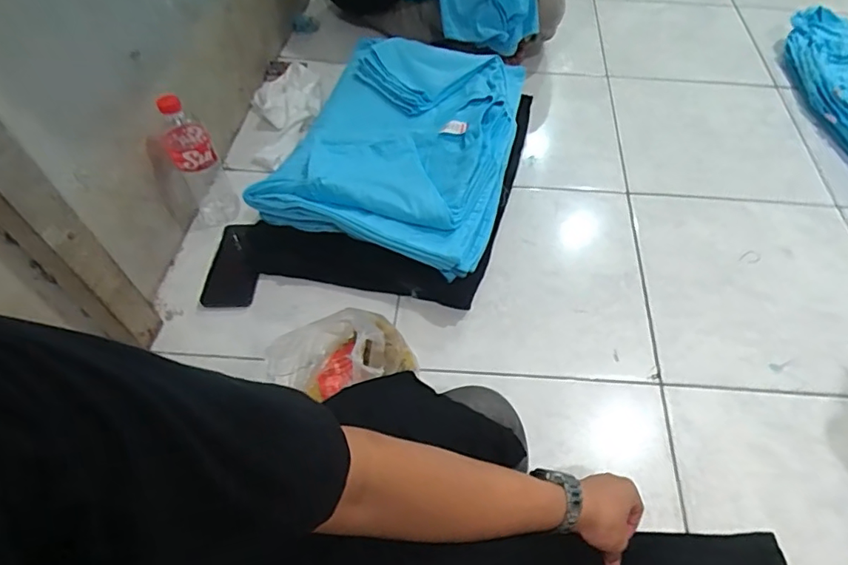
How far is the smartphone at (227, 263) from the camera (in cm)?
85.9
